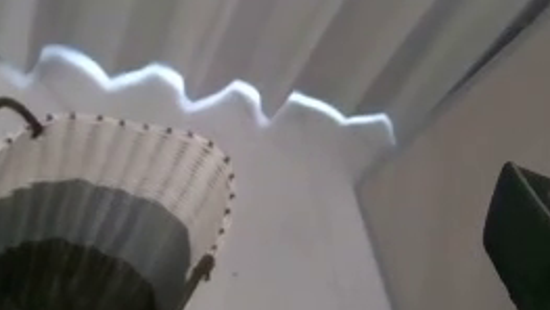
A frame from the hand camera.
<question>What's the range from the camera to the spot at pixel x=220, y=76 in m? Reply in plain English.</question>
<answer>Maybe 1.60 m.</answer>
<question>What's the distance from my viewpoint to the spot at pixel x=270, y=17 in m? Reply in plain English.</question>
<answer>Depth: 1.51 m.</answer>
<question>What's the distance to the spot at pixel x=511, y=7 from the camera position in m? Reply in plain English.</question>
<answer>The spot at pixel x=511, y=7 sits about 1.54 m away.</answer>
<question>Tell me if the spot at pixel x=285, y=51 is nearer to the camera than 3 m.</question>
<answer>Yes</answer>
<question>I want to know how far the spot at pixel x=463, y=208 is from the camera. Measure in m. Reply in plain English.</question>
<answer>I'd estimate 1.40 m.</answer>
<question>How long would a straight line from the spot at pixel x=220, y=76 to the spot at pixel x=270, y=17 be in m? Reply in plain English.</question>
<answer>They're about 0.19 m apart.</answer>
